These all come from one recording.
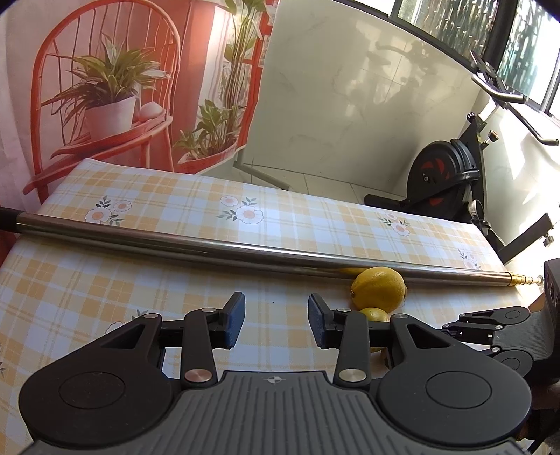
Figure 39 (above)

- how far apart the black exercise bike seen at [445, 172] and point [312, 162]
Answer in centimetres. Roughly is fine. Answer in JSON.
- {"result_cm": 72}
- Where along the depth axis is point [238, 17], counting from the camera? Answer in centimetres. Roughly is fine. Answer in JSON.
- {"result_cm": 61}
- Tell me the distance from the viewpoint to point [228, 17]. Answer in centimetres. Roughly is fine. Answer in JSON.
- {"result_cm": 58}
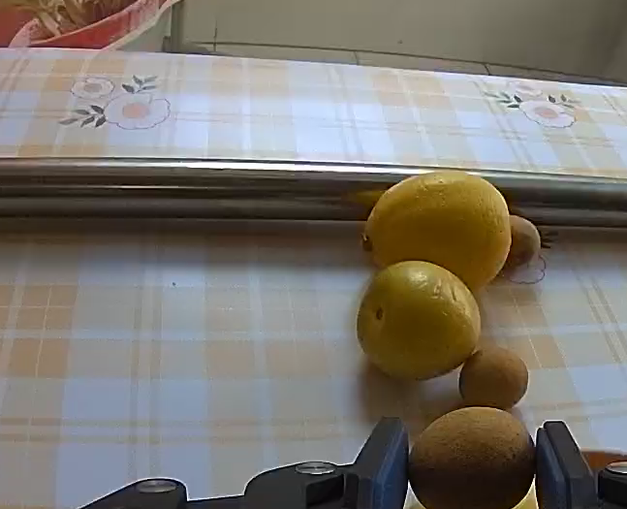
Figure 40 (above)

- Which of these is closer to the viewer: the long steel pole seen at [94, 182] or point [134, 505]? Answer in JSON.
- {"result": "point [134, 505]"}
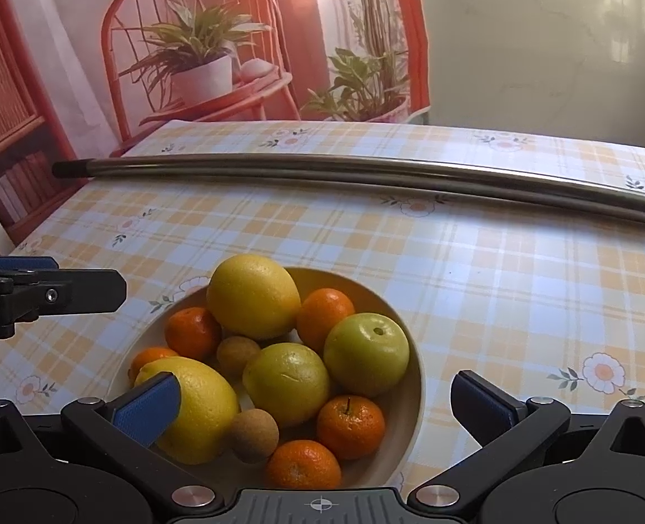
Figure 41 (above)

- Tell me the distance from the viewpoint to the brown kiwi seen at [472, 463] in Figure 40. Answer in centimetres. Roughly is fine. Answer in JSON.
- {"result_cm": 13}
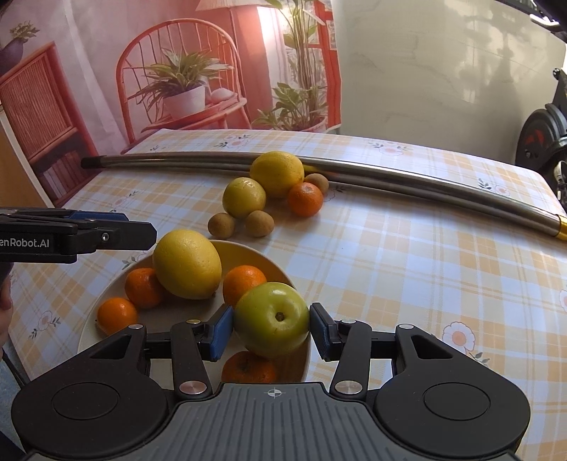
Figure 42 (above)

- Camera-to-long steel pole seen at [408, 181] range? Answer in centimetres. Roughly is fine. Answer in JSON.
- {"result_cm": 27}
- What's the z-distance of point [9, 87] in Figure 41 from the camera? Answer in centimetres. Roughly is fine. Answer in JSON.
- {"result_cm": 55}
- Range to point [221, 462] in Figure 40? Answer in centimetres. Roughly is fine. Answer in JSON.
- {"result_cm": 25}
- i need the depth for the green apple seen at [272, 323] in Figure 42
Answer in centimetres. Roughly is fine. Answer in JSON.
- {"result_cm": 12}
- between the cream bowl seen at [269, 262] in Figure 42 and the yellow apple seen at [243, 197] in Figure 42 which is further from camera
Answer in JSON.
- {"result": "yellow apple"}
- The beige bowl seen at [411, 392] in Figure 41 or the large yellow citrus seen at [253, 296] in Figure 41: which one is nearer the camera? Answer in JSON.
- {"result": "beige bowl"}
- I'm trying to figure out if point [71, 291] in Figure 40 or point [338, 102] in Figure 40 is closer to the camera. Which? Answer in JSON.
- {"result": "point [71, 291] in Figure 40"}
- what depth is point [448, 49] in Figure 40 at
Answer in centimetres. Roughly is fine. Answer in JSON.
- {"result_cm": 152}
